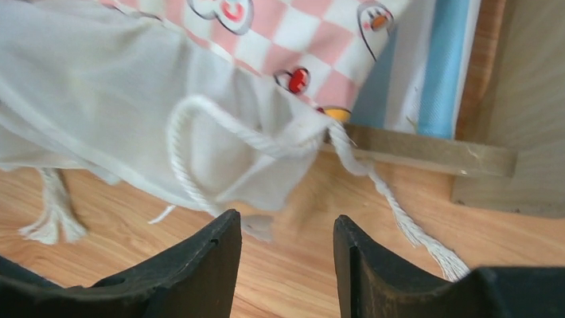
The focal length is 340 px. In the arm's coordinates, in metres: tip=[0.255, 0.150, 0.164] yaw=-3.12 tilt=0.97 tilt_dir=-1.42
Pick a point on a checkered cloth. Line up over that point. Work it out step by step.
Checkered cloth: pixel (304, 35)
Going straight down, the gripper lands at: (328, 211)
Error right in the picture ≈ 0.010 m (as if seen from straight overhead; perspective puts the point's pixel left of the landing spot)
Error up in the picture ≈ 0.078 m
Picture right, in the arm's axes = (cos(yaw), sin(yaw)) = (cos(-3.12), sin(-3.12)) = (-1.000, -0.022)
Picture up, in the arm's axes = (-sin(yaw), cos(yaw)) = (0.022, -1.000)
Move = error right × picture right + error up × picture up = 0.010 × (-1.000, -0.022) + 0.078 × (0.022, -1.000) = (-0.008, -0.078) m
Target = tip + move = (0.255, 0.150) + (-0.008, -0.078) = (0.247, 0.072) m
Length of the move = √((-0.008)² + (-0.078)²) = 0.078 m
Already lined up (within 0.02 m)? 0.078 ≥ 0.02, so no
